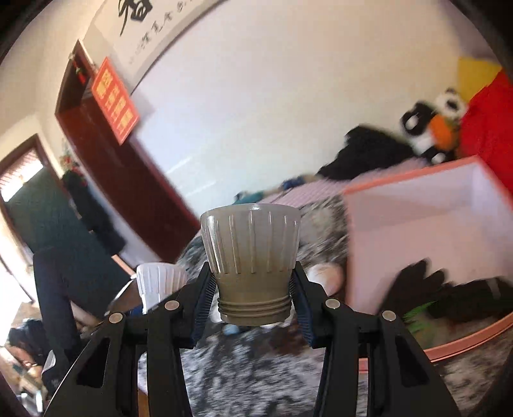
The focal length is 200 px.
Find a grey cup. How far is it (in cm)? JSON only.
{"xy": [251, 253], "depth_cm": 9.5}
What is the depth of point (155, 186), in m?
1.26
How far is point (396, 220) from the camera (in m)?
0.35
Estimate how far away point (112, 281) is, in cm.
191.6
